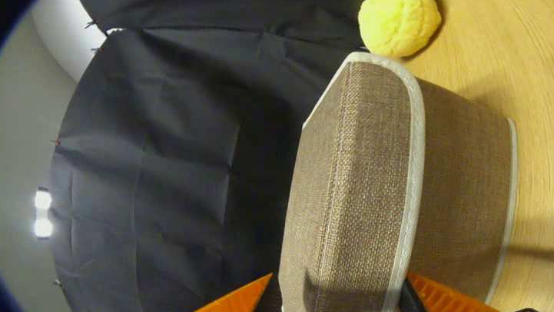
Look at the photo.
Operator: More than 10 cm between the camera and the yellow ball seen at (399,18)? Reply YES or NO.
Robot: YES
Operator: More than 9 cm between the camera and the spot at (473,276)? Reply YES or NO.
Robot: YES
Operator: More than 20 cm between the camera and the spot at (392,78)? Reply YES or NO.
Robot: NO
Operator: More than 50 cm between the camera and the spot at (373,14)? Reply YES or NO.
Robot: NO
